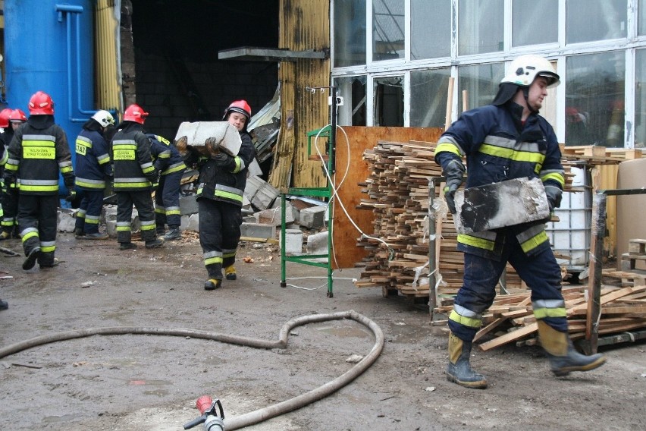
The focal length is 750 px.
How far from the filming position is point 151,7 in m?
19.0

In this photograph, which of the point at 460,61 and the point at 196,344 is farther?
the point at 460,61

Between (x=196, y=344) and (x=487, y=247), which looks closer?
(x=487, y=247)

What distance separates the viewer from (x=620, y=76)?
373 inches

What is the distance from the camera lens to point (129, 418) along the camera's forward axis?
4.12 metres

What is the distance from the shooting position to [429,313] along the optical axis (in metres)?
6.60

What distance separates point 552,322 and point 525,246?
50cm

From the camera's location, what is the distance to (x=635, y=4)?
30.1 feet

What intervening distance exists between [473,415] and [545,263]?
1.12m

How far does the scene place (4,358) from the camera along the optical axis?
5281mm

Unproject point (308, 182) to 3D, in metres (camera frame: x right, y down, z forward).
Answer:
(-0.27, -0.61, 13.72)

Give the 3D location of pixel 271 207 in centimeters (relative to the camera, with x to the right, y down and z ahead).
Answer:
(-94, -14, 1359)

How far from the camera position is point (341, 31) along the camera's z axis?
1308cm

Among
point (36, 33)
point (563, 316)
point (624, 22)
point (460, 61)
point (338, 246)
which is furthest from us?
point (36, 33)

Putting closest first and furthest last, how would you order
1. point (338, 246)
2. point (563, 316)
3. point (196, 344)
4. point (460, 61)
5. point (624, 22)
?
point (563, 316) < point (196, 344) < point (338, 246) < point (624, 22) < point (460, 61)

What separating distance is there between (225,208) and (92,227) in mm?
5030

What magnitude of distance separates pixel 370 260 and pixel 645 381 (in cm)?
313

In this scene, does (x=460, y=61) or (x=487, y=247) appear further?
(x=460, y=61)

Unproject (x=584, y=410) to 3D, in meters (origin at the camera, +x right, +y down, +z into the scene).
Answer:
(1.49, 1.11, 4.25)

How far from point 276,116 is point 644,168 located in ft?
25.9

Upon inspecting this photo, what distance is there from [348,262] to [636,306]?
114 inches

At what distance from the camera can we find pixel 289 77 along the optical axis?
13727 millimetres

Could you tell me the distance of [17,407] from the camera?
4.30 meters
